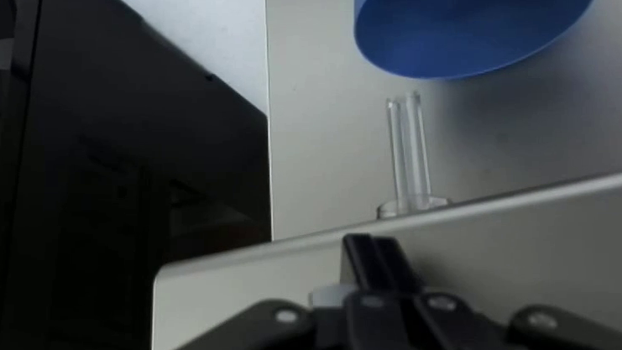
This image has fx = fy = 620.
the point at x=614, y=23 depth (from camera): 26.8 cm
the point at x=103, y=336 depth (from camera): 36.7 cm
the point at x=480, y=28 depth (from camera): 27.4 cm
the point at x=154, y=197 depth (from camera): 45.0 cm
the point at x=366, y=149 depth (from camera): 30.5 cm
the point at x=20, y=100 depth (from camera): 35.9 cm
